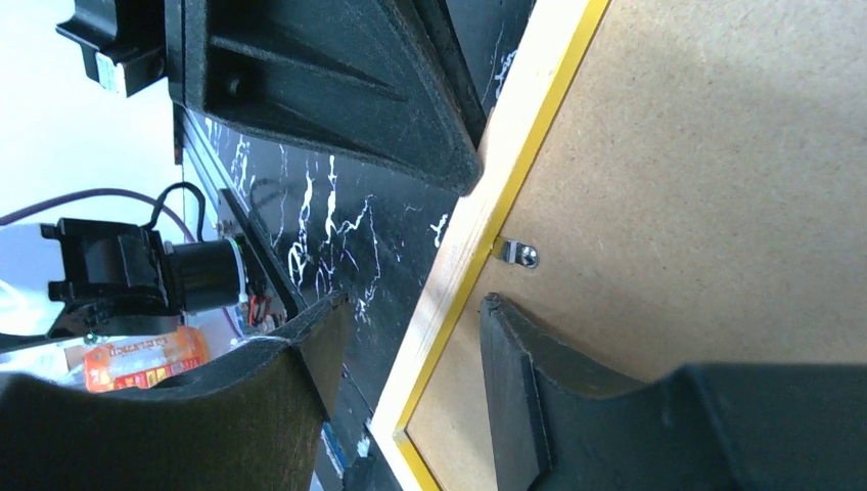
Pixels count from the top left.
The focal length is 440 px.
Question: What's the left-right separation from the fingertips to the brown backing board at column 690, row 209?
Options: left: 7 centimeters | right: 7 centimeters
Answer: right: 7 centimeters

